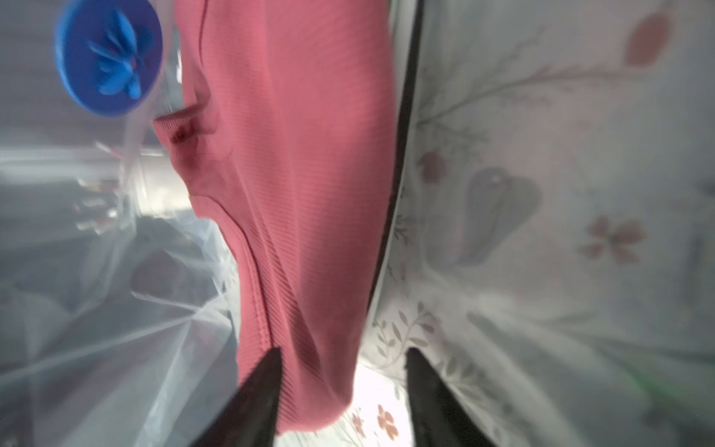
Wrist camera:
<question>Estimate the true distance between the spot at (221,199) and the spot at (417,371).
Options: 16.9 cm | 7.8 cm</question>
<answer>16.9 cm</answer>
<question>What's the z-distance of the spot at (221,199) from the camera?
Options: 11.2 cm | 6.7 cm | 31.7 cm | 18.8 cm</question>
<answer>18.8 cm</answer>
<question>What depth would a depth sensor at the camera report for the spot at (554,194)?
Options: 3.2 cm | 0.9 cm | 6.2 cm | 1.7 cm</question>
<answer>6.2 cm</answer>
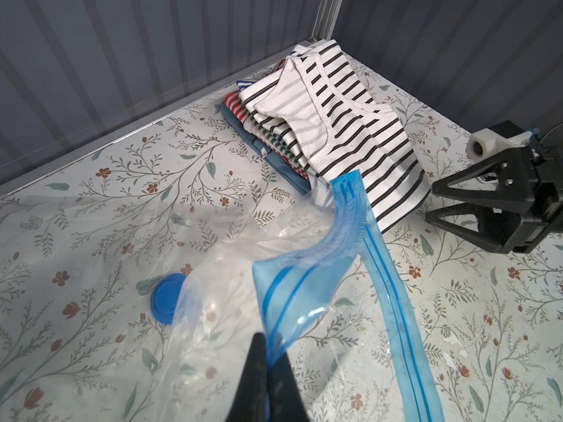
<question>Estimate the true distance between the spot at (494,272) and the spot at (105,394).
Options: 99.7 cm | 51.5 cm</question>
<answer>51.5 cm</answer>
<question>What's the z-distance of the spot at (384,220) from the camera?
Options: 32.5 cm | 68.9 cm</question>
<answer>32.5 cm</answer>
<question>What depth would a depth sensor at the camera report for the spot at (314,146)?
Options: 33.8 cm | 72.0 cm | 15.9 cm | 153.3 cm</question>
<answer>33.8 cm</answer>
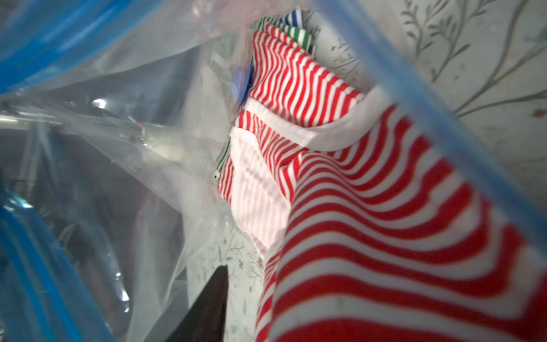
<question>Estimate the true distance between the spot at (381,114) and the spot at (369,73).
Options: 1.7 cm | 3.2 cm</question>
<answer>3.2 cm</answer>
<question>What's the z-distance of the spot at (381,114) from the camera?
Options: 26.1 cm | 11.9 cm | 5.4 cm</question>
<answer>11.9 cm</answer>
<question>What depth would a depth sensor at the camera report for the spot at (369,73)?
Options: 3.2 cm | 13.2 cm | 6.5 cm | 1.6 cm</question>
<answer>13.2 cm</answer>
